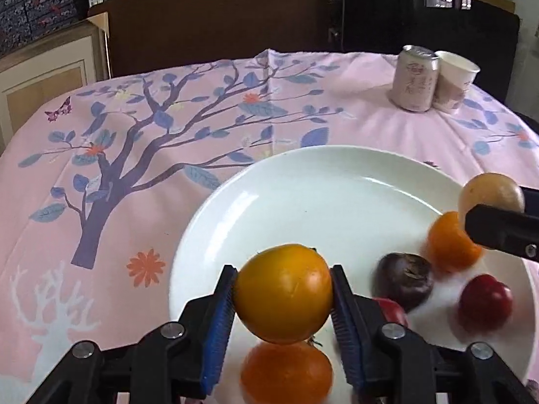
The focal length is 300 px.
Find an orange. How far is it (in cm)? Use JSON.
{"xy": [284, 285], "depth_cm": 9.7}
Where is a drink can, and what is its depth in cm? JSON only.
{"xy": [414, 82], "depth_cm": 37.2}
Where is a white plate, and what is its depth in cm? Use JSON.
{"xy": [352, 203], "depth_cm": 25.3}
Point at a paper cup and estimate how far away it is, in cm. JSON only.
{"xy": [458, 73], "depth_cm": 35.5}
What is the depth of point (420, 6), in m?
0.90
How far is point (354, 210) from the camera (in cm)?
24.9
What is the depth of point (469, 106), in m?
0.42
